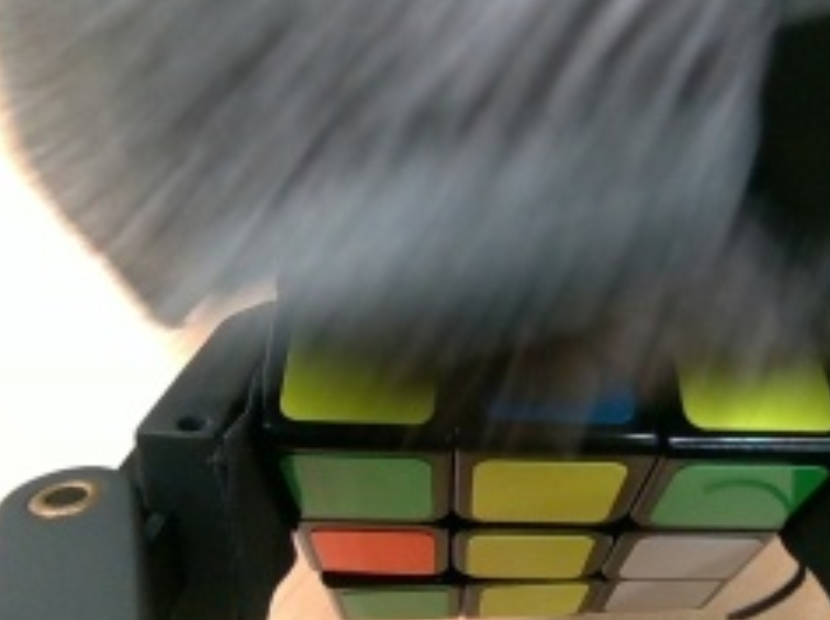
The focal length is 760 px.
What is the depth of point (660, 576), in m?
0.106
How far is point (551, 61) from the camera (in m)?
0.062
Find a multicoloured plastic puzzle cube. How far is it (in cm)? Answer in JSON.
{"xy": [516, 488], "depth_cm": 8.6}
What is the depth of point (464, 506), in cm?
8.9
